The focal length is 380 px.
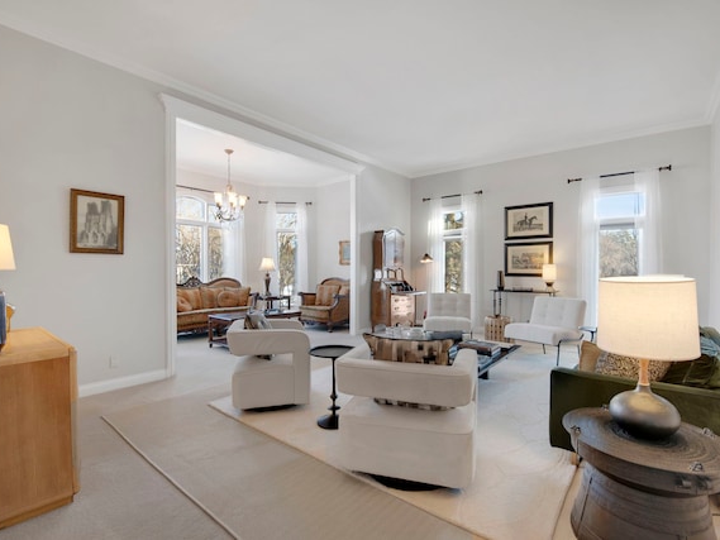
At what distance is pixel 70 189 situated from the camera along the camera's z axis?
3.39 m

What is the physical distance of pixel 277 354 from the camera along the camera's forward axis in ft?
10.8

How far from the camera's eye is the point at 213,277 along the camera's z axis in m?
8.04

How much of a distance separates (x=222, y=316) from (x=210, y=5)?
4.05m

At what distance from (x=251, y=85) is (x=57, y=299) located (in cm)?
278

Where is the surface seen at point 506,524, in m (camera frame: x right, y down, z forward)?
(0.70, 1.20, 1.78)

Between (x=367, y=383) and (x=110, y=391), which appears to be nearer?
(x=367, y=383)

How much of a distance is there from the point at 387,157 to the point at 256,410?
4941mm

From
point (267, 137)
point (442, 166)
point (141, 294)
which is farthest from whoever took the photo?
point (442, 166)

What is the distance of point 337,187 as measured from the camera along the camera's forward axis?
856 centimetres

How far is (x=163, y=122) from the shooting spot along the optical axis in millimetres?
3991

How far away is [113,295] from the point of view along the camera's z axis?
12.1 ft

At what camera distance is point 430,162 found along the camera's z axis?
22.9ft

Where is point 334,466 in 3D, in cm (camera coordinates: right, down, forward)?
(-15, 119, 230)

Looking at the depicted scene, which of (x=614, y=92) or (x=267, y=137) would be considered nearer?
(x=614, y=92)

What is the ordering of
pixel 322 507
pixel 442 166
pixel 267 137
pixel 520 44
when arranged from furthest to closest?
pixel 442 166 > pixel 267 137 > pixel 520 44 > pixel 322 507

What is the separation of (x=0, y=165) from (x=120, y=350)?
6.05 ft

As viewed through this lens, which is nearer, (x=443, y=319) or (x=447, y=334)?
(x=447, y=334)

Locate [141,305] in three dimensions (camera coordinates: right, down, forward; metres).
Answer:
(-2.23, 0.36, 3.88)

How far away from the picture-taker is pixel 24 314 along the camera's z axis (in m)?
3.17

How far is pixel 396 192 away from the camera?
7.55 m

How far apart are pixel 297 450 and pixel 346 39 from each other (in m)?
3.26

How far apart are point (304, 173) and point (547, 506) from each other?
7129mm
